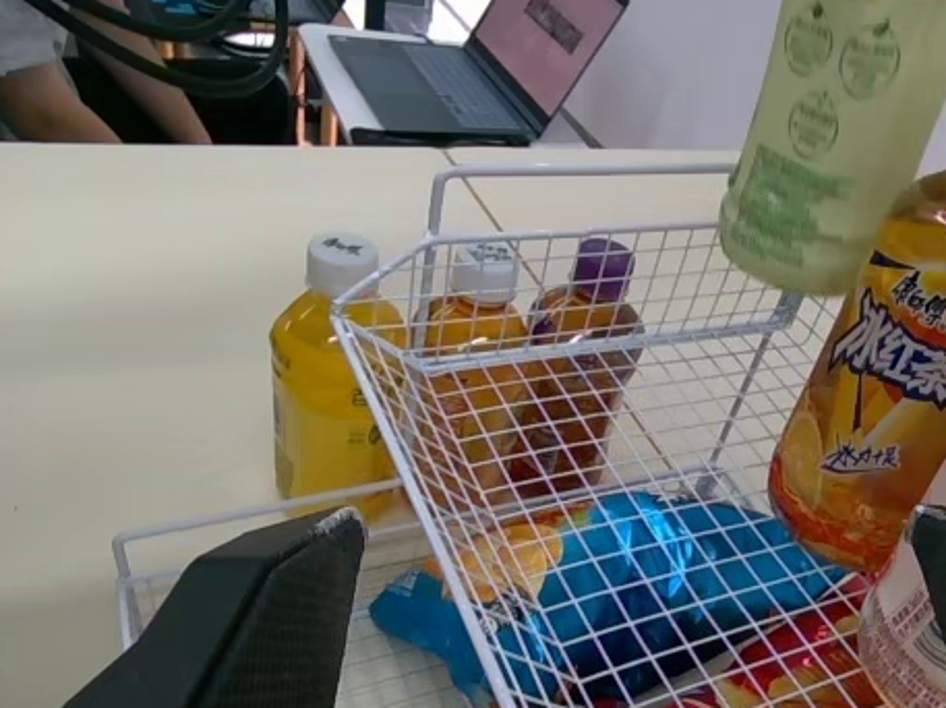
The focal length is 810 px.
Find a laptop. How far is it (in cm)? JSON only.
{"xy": [491, 90], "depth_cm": 119.4}
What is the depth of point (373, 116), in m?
1.058
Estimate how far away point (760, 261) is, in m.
0.274
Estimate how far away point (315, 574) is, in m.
0.084
